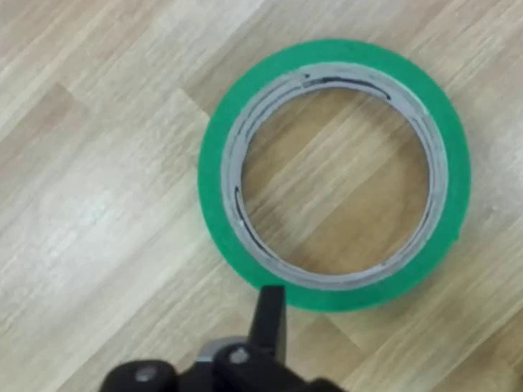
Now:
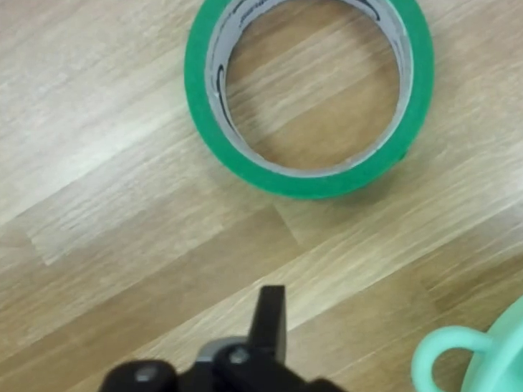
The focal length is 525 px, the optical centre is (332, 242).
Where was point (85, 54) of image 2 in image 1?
[91, 206]
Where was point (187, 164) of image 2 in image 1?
[222, 294]
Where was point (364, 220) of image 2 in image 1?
[424, 308]
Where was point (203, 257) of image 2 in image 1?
hidden
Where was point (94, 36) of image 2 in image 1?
[96, 186]
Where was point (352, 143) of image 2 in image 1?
[391, 231]
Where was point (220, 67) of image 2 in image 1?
[235, 189]
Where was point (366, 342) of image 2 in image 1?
out of view
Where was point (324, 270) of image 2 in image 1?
[395, 371]
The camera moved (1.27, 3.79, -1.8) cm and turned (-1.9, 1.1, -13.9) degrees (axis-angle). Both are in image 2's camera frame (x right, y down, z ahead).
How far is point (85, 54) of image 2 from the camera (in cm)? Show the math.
In image 1: (91, 206)
Lens distortion: small
With the camera's turn undone = (91, 206) rotated by (1.9, -1.1, 13.9) degrees = (96, 129)
Parallax in y = 129 - 54 = 75 px
Pixels from centre = 129 - 242 = -113 px
Depth = (focal length × move down - pixels from centre × move ahead) / parallax = (525 × 3.79 - (-113) × (-1.8)) / 75 = (1989.75 - 203.4) / 75 = 1786.35 / 75 = 23.8 cm
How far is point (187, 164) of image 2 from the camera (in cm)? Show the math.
In image 1: (222, 294)
Lens distortion: small
With the camera's turn undone = (222, 294) rotated by (1.9, -1.1, 13.9) degrees = (205, 248)
Parallax in y = 248 - 164 = 84 px
Pixels from centre = 248 - 242 = 6 px
Depth = (focal length × move down - pixels from centre × move ahead) / parallax = (525 × 3.79 - 6 × (-1.8)) / 84 = (1989.75 - (-10.8)) / 84 = 2000.55 / 84 = 23.8 cm
